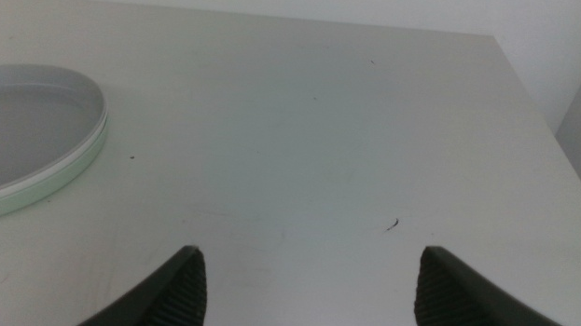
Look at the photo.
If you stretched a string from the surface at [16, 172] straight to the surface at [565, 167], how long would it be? roughly 43.6 cm
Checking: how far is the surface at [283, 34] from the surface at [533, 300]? roughly 43.1 cm
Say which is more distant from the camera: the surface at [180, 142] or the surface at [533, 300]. the surface at [180, 142]
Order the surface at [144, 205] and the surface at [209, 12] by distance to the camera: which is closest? the surface at [144, 205]
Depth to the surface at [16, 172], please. roughly 31.2 cm
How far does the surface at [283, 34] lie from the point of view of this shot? roughly 56.4 cm
